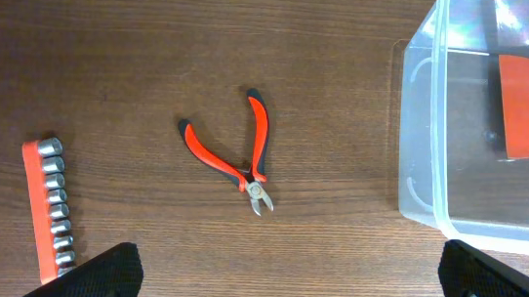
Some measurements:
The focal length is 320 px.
1. If I push the container seen at (520, 205) from its left side, will it move away from the centre or toward the centre of the photo?
away from the centre
2. Someone facing the camera is told to glance toward the container seen at (520, 205). With 12 o'clock straight ahead, should they glance nearer 3 o'clock or 9 o'clock?
9 o'clock
